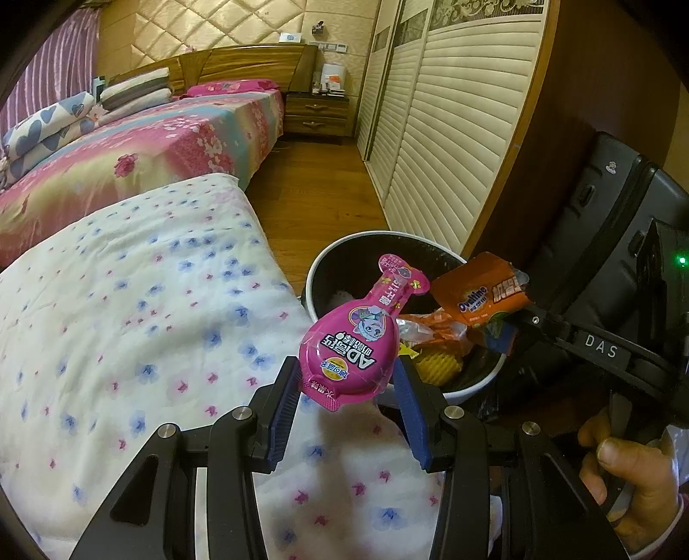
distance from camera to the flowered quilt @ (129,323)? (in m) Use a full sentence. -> Along the camera's viewing axis, the flowered quilt @ (129,323) is 0.151m out.
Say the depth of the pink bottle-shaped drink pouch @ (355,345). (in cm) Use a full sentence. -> Relative to the camera, the pink bottle-shaped drink pouch @ (355,345) sits at a depth of 11.8cm.
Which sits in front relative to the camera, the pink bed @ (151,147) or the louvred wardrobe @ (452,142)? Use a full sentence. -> Between the pink bed @ (151,147) and the louvred wardrobe @ (452,142), the one more in the foreground is the pink bed.
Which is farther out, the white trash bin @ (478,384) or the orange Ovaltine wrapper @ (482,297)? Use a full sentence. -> Comparing how far the white trash bin @ (478,384) and the orange Ovaltine wrapper @ (482,297) are from the camera, the farther is the white trash bin.
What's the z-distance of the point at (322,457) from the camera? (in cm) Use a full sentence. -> The distance from the camera to the point at (322,457) is 12.4cm.
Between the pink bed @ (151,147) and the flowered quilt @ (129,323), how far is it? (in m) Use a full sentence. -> Going straight from the flowered quilt @ (129,323) to the pink bed @ (151,147) covers 0.554m.
